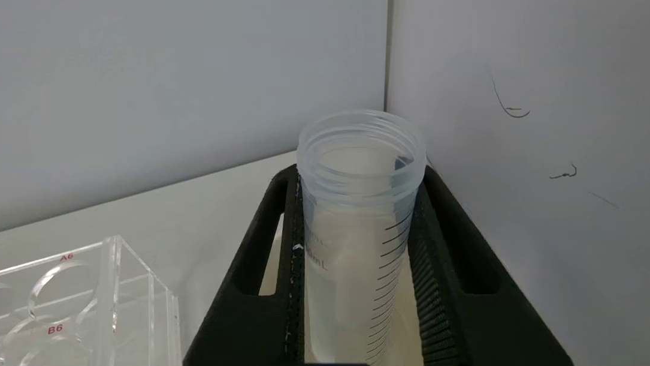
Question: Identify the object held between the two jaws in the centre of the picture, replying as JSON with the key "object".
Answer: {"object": "graduated tube without a cap"}

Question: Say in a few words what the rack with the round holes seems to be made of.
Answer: Clear plastic, probably acrylic

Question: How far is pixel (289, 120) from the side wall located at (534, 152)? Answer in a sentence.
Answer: Measured in 3D, the distance from pixel (289, 120) to the side wall located at (534, 152) is 7.5 inches.

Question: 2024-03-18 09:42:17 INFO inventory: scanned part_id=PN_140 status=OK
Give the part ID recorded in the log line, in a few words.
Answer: PN_140

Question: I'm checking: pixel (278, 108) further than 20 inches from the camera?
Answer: No.

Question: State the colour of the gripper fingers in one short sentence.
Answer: The gripper fingers are black.

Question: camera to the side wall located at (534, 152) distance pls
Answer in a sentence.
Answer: Relative to the camera, the side wall located at (534, 152) sits at a depth of 6.9 inches.

